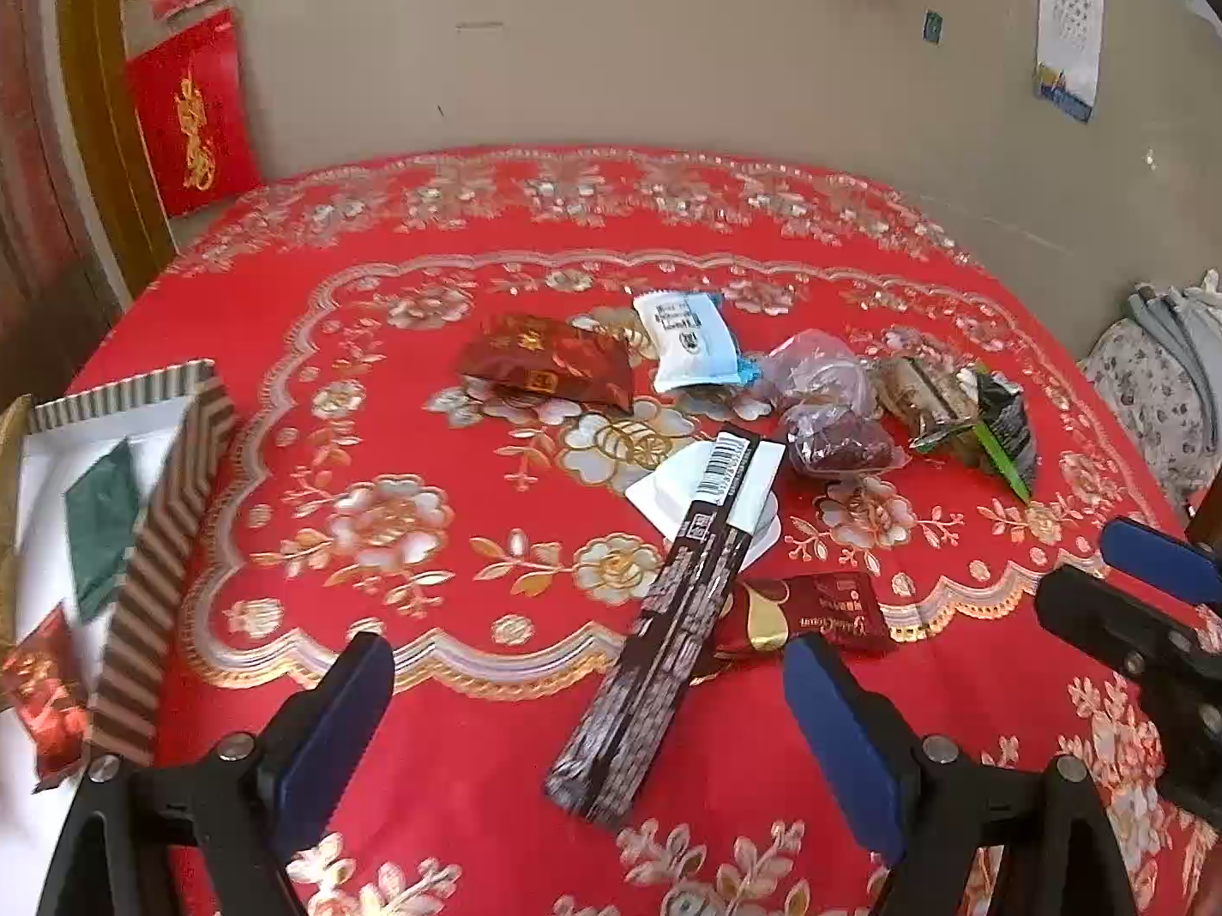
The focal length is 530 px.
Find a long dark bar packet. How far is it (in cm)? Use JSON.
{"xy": [594, 780], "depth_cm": 13.1}
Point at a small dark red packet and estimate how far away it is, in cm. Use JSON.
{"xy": [551, 358], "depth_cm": 22.0}
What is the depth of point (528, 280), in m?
0.298
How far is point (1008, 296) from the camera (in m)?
0.373
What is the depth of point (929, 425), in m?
0.213
